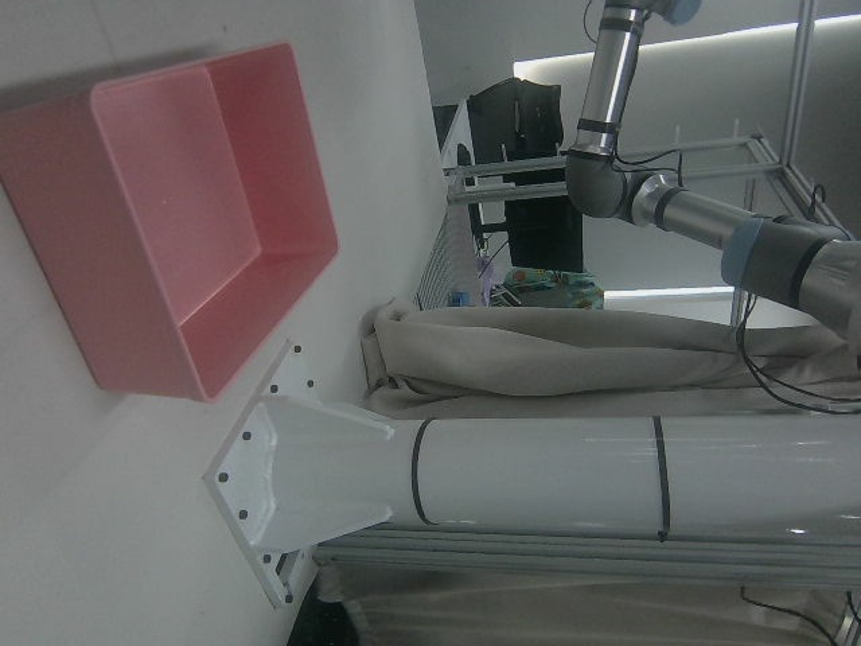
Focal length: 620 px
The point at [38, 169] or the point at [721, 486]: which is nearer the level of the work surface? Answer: The point at [38, 169]
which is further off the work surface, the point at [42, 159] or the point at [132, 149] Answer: The point at [42, 159]
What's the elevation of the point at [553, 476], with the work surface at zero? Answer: About 345 millimeters
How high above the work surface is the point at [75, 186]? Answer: About 64 millimeters
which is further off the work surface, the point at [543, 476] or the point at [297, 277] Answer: The point at [543, 476]
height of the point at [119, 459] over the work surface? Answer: About 0 millimeters
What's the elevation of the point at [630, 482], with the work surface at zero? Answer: About 423 millimeters
